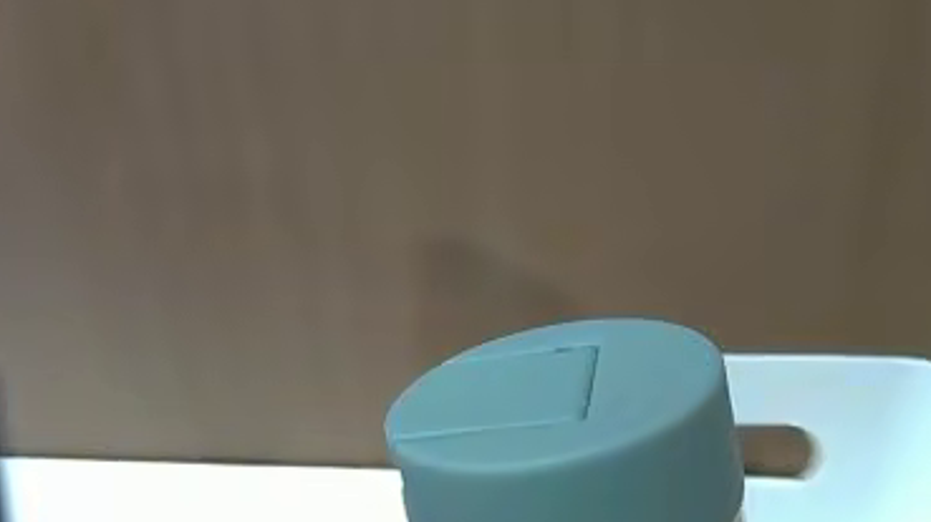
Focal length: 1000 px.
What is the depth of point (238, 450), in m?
0.513
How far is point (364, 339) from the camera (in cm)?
47.5
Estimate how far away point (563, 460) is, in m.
0.111
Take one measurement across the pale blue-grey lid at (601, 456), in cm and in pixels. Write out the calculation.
True span ~ 4.1 cm
Opposite edges: (405, 496), (732, 430)
Span in the image = sqrt((732 - 405)**2 + (496 - 430)**2) = 334 px
